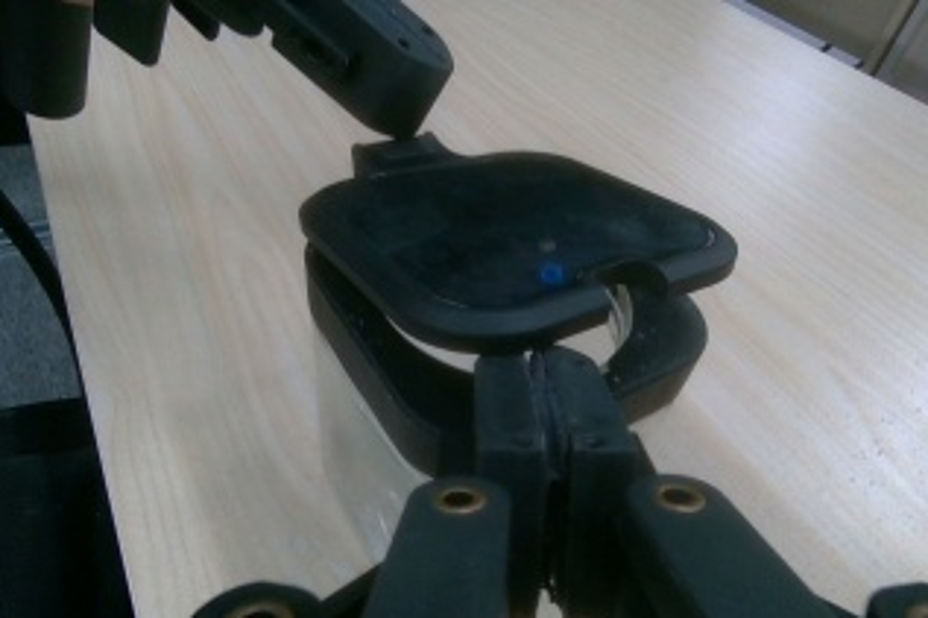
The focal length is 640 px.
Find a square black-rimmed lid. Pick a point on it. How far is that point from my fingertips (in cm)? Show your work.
Where the fingertips would meet: at (520, 400), depth ≈ 11.2 cm
Square black-rimmed lid: at (481, 241), depth ≈ 13.8 cm
Forward = object depth - fingertip depth = 13.8 - 11.2 = 2.6 cm
Right of the fingertips ≈ -0.6 cm
Down from the fingertips ≈ -3.3 cm
Distance = √(forward² + right² + down²) = √(2.6² + (-0.6)² + (-3.3)²) = 4.2 cm
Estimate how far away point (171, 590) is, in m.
0.171
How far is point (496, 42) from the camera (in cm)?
44.4
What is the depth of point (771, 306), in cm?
28.6
